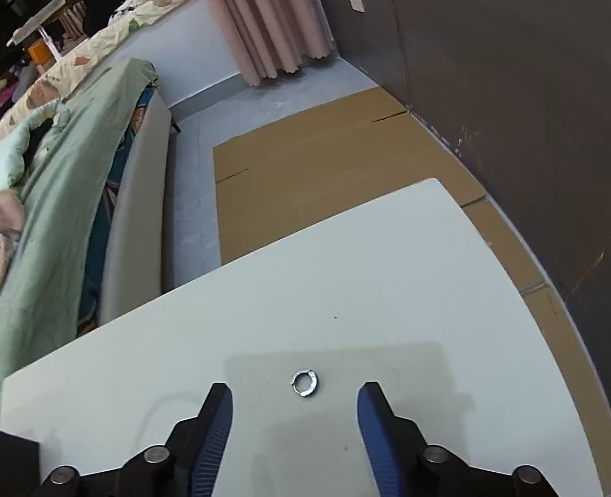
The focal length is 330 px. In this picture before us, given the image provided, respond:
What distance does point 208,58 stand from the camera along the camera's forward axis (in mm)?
1315

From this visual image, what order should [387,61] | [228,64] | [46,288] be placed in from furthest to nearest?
[228,64]
[387,61]
[46,288]

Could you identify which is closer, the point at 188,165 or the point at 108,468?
the point at 108,468

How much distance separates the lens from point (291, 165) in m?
0.977

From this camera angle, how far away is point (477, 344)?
13.0cm

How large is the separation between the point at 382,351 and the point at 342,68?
1.479m

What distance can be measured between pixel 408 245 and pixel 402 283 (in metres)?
0.024

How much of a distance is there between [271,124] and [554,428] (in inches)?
48.22

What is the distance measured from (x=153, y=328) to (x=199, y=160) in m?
1.102

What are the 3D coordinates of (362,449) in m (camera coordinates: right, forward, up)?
(0.026, 0.120, -0.084)

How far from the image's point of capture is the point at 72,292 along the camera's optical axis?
40.7cm

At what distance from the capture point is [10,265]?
14.42 inches

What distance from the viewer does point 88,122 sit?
666 mm

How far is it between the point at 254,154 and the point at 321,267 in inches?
38.35

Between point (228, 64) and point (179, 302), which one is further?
point (228, 64)

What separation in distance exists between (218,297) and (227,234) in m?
0.713

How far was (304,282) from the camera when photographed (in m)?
0.179

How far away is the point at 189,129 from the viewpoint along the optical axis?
1392 millimetres

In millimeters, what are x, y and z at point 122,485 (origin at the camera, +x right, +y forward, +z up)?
(-43, 53, -53)

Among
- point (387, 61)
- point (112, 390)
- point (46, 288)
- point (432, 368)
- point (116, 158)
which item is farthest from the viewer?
point (387, 61)

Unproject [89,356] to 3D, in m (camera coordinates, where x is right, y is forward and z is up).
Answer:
(-0.160, 0.198, -0.073)

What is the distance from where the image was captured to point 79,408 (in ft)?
0.567

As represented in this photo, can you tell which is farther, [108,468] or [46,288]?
[46,288]
